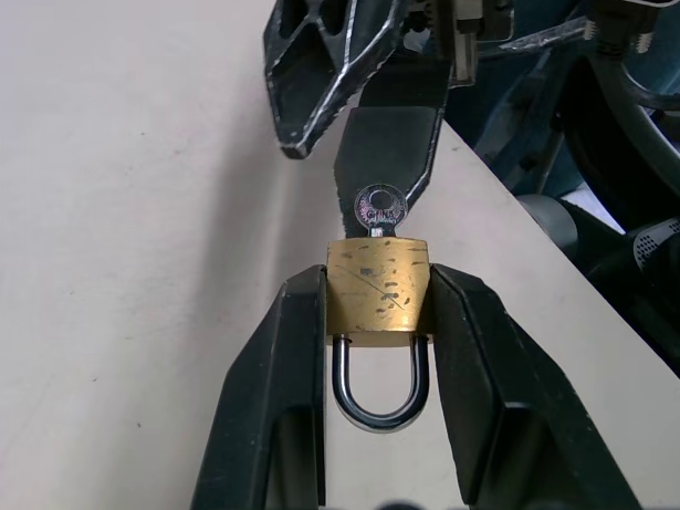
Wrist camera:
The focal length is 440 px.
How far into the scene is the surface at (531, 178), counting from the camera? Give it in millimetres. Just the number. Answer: 639
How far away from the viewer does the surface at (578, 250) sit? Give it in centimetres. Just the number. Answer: 36.6
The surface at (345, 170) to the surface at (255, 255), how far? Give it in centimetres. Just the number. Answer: 8.5
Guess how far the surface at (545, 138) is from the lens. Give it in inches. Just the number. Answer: 23.5
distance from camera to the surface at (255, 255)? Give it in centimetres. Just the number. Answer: 19.3
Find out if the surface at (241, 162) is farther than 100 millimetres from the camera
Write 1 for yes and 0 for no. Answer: 1
